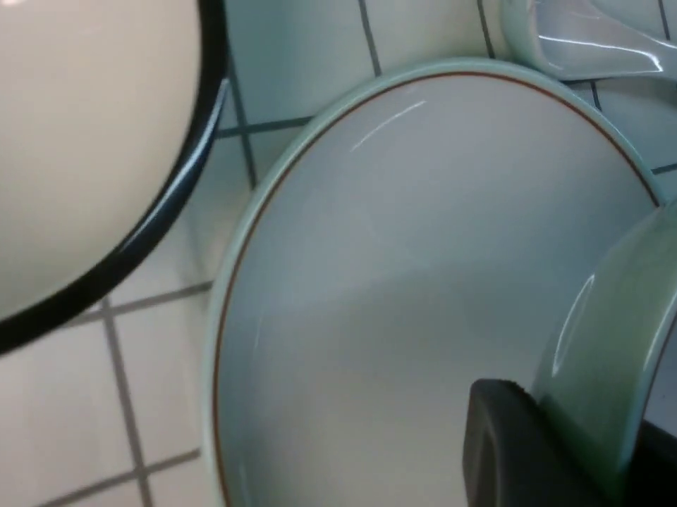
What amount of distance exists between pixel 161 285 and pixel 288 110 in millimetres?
60

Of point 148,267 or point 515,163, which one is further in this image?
point 515,163

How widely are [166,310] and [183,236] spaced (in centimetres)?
1.9

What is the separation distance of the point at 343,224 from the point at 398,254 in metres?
0.021

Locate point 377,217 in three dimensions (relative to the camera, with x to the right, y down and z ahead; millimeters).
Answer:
(11, -10, 183)

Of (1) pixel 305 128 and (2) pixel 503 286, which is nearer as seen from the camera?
(1) pixel 305 128

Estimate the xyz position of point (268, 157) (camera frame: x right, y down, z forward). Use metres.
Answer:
(-0.019, -0.026, 0.172)

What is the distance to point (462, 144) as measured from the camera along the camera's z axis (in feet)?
0.642

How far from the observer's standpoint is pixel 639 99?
24.6cm

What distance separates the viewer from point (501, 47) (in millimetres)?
215

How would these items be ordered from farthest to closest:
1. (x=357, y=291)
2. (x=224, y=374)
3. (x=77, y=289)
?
(x=357, y=291), (x=224, y=374), (x=77, y=289)

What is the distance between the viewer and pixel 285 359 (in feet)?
0.546

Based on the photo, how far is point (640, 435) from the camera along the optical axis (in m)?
0.091

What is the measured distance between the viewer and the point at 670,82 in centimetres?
25.5

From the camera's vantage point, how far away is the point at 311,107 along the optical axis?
0.179 metres

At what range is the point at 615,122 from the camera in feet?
0.783

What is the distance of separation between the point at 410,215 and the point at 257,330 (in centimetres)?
5.9

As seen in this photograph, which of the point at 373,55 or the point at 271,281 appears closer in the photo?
the point at 271,281

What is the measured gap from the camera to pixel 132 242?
101mm

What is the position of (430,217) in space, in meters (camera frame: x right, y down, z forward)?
(0.027, -0.011, 0.192)

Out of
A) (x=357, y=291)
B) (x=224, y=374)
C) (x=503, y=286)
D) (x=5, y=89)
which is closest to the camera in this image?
(x=5, y=89)

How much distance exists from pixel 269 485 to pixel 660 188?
170 mm

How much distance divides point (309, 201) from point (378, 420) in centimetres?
6.5
